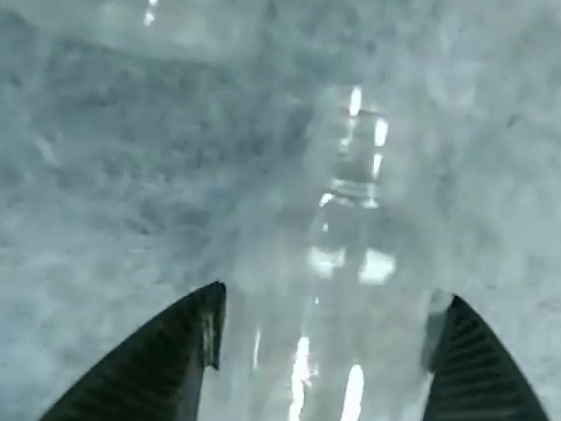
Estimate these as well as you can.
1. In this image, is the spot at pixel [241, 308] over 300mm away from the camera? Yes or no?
No.
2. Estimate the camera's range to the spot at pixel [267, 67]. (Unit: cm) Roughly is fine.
10cm, roughly.
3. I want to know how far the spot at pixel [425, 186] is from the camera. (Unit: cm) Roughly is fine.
Depth: 11cm.
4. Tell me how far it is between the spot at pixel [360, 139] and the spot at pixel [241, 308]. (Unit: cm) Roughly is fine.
I'd say 5cm.
